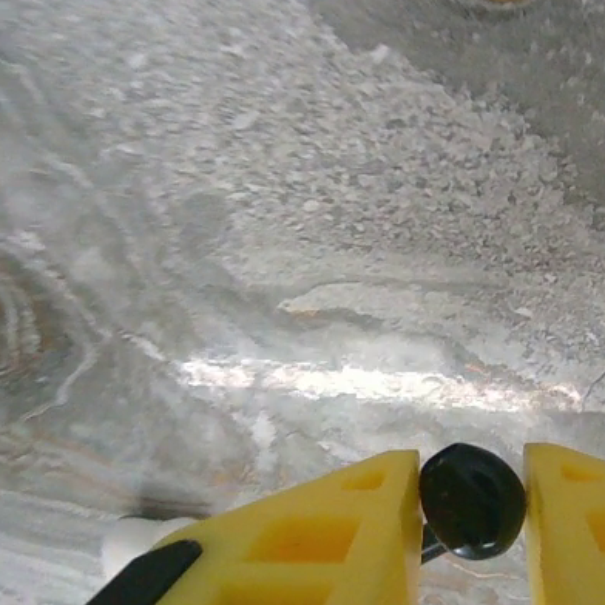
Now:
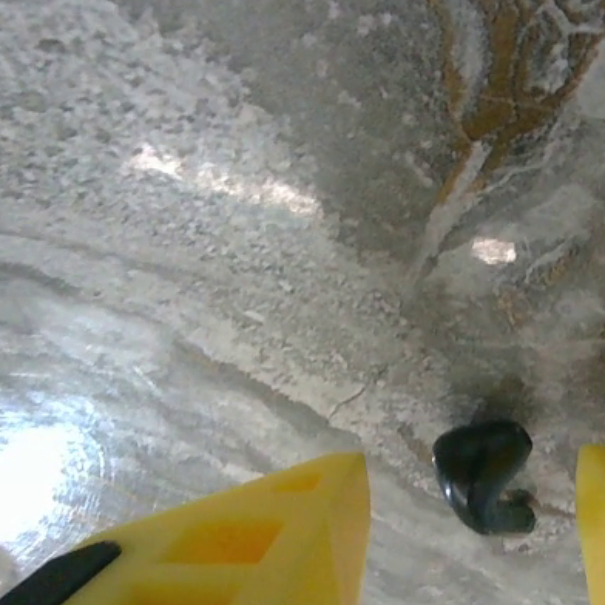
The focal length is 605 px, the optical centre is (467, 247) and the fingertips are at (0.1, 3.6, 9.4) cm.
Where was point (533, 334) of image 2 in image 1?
out of view
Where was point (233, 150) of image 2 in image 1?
[516, 172]
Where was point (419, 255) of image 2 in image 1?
out of view
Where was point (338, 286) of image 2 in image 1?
[592, 267]
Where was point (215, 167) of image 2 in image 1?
[501, 189]
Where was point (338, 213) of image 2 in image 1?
[592, 205]
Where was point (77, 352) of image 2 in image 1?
[372, 384]
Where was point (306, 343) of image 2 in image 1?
[565, 328]
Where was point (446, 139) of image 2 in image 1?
out of view
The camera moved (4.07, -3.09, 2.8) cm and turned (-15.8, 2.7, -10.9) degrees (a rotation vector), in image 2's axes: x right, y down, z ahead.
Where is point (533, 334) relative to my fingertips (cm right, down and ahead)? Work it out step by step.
In image 1: out of view, so can't triangulate
Depth by eye: about 9.2 cm
Right of the camera = (x - centre x) * depth / focal length = (533 - 467) * 9.2 / 605 = 1.0 cm
Down from the camera = (y - centre y) * depth / focal length = (334 - 247) * 9.2 / 605 = 1.3 cm
Offset = (right, down, depth) - fingertips = (1.0, 1.3, 9.2) - (0.1, 3.6, 9.4) = (0.9, -2.3, -0.2) cm
Between the fingers? no
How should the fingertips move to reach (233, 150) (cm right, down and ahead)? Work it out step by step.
In image 1: (516, 172)
Lens distortion: small
Without the rotation = (516, 172) rotated by (15.8, -2.7, 10.9) degrees = (521, 3)
Parallax in x = 521 - 233 = 288 px
Pixels from centre = 521 - 467 = 54 px
Depth = (focal length * move right - pixels from centre * move ahead) / parallax = (605 * 4.07 - 54 * 2.8) / 288 = (2462.35 - 151.2) / 288 = 2311.15 / 288 = 8.0 cm
Right of the camera = (x - centre x) * depth / focal length = (233 - 467) * 8.0 / 605 = -3.1 cm
Down from the camera = (y - centre y) * depth / focal length = (150 - 247) * 8.0 / 605 = -1.3 cm
Offset = (right, down, depth) - fingertips = (-3.1, -1.3, 8.0) - (0.1, 3.6, 9.4) = (-3.2, -4.9, -1.4) cm
Between the fingers? no
